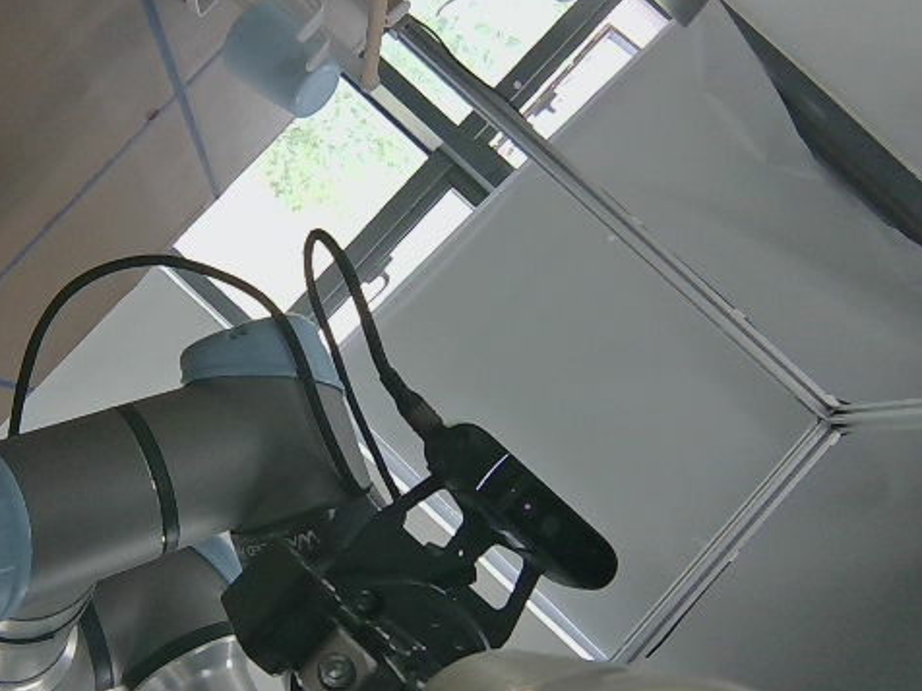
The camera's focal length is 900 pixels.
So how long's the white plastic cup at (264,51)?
4.0 inches
